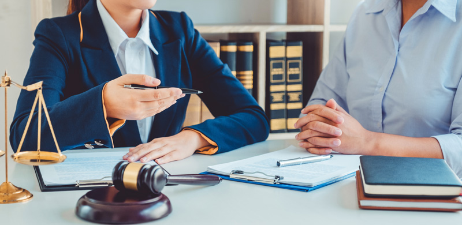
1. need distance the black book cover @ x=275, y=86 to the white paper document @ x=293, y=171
approx. 1.02 meters
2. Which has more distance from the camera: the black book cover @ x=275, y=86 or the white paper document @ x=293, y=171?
the black book cover
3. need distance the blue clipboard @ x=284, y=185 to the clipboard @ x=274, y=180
approx. 0.02 meters
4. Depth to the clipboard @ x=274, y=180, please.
approx. 1.12 meters
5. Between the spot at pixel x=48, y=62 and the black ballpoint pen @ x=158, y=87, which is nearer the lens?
the black ballpoint pen @ x=158, y=87
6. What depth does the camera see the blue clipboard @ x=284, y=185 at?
approx. 1.11 meters
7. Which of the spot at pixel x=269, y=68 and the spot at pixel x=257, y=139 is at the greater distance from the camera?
the spot at pixel x=269, y=68
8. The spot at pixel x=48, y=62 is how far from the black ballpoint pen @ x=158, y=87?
approx. 0.32 meters
